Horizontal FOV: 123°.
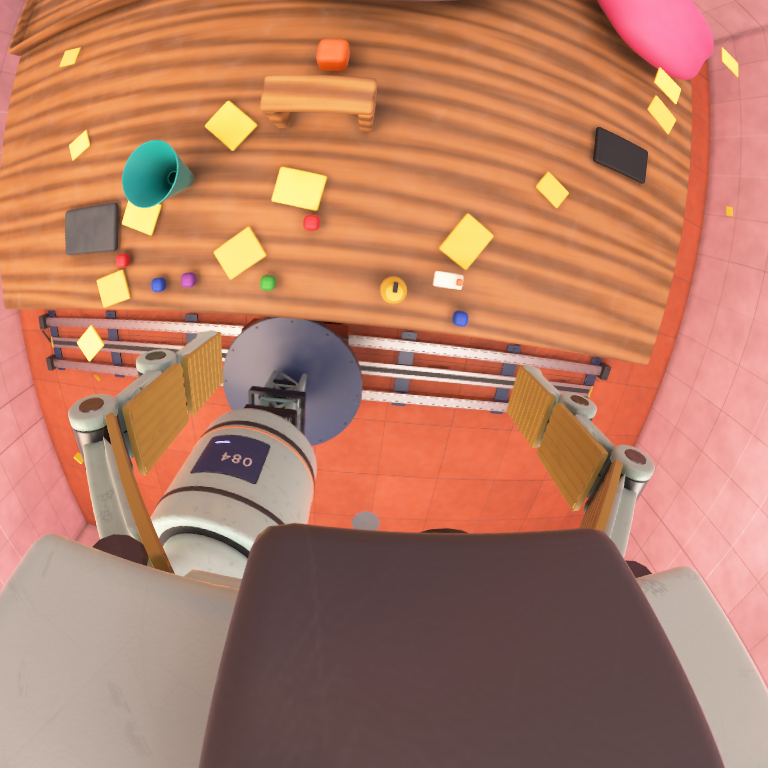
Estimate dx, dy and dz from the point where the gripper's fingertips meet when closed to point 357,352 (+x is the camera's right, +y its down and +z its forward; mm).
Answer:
(-97, -118, 1207)

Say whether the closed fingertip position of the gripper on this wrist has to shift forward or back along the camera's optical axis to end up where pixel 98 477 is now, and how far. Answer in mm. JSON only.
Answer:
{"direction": "back", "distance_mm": 120}

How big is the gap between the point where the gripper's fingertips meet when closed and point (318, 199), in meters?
0.466

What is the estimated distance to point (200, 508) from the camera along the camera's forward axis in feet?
1.532

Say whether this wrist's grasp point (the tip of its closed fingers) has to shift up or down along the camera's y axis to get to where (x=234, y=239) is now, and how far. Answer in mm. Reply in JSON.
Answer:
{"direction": "up", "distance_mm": 249}

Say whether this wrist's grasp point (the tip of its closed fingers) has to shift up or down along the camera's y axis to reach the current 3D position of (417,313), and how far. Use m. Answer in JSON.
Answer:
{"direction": "up", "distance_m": 0.122}

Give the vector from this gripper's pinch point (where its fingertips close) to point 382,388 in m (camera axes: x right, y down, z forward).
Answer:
(0.002, 0.025, 1.272)

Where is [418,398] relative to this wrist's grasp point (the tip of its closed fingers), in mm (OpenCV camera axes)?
(149, 66, 1259)

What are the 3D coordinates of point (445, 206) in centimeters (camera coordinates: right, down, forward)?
(10.6, -30.7, 56.3)

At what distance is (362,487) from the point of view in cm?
170.7

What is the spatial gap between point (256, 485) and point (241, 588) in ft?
1.958

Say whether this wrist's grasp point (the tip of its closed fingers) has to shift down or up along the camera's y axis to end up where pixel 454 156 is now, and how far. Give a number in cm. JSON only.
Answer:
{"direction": "up", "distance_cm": 38.5}

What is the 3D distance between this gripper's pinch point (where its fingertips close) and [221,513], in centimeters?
40.7

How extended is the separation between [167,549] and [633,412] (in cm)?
204.2

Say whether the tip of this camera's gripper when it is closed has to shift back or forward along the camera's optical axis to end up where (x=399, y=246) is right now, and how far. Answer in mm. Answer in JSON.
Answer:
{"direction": "forward", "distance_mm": 386}

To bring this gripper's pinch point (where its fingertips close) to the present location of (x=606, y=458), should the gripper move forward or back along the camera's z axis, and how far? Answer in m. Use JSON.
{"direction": "back", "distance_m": 0.072}

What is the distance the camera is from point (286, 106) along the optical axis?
384 millimetres

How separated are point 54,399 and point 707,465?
3.407 m

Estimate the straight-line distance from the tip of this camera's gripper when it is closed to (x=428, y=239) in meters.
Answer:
0.462

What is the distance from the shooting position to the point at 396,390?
1.475 m
